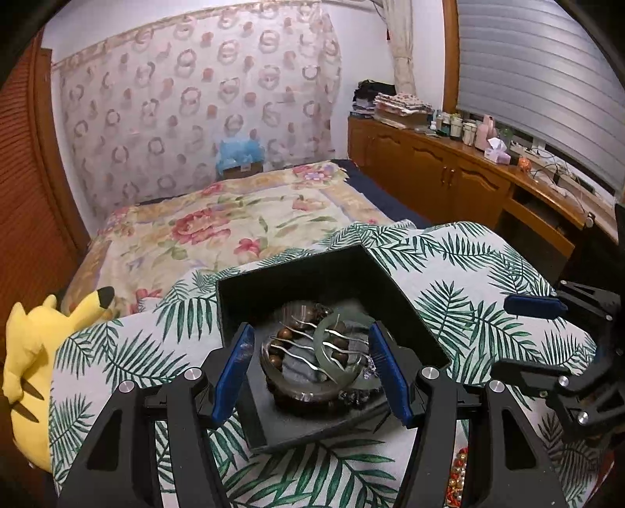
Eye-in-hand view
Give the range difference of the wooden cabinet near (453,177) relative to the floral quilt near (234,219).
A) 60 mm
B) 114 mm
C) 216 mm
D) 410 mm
C

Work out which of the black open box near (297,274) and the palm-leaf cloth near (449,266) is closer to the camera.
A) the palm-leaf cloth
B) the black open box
B

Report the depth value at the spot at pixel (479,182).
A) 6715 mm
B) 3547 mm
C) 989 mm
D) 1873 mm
C

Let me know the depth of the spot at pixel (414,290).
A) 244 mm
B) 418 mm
A

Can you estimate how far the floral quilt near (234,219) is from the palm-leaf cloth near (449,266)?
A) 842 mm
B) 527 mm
A

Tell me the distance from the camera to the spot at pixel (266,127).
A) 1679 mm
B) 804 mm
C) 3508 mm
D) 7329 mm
A

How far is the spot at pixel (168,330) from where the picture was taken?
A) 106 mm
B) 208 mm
B

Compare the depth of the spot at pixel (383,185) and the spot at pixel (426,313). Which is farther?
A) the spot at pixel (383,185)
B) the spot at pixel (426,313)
A

